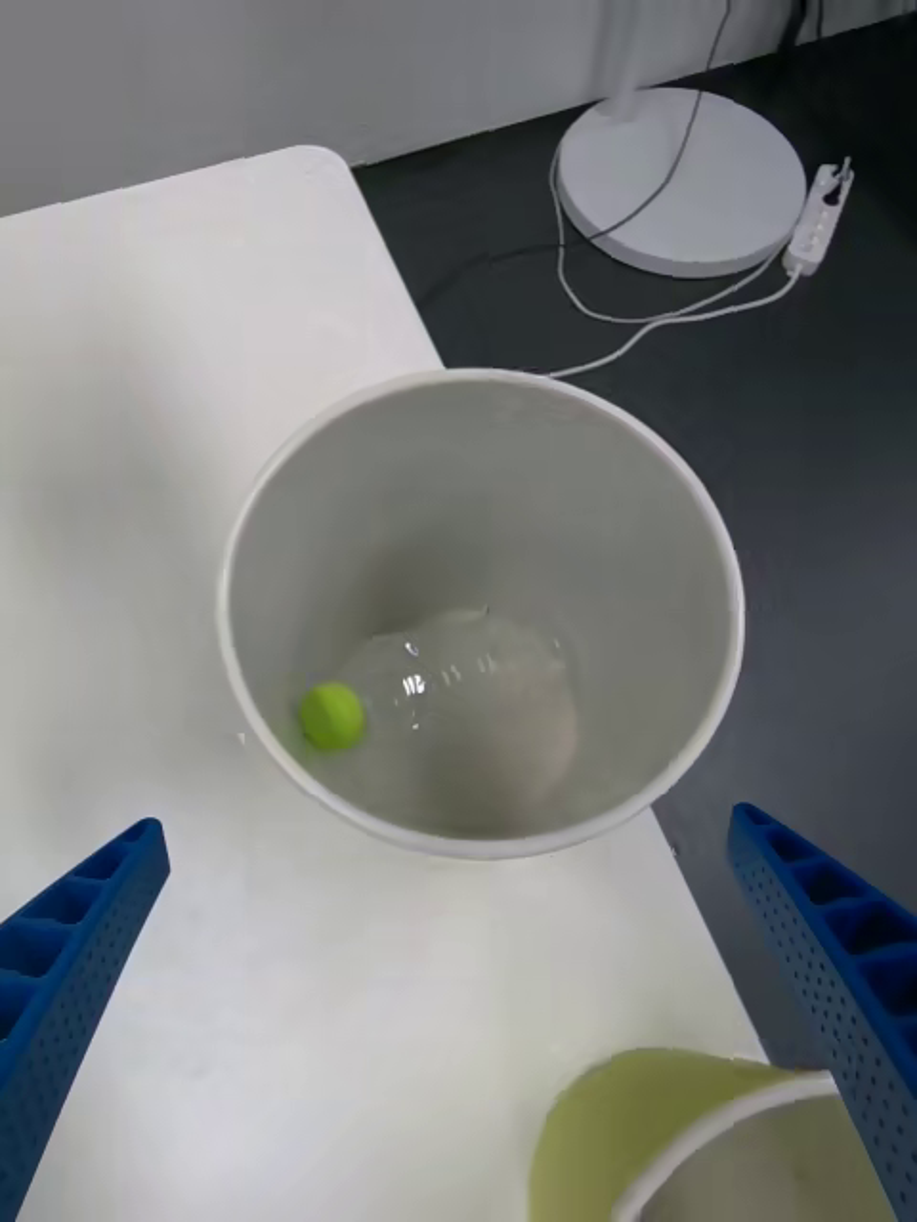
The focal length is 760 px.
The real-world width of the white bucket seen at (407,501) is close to 0.202 m.
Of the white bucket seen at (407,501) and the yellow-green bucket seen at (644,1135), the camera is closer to the yellow-green bucket.
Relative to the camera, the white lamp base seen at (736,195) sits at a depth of 1.696 m.
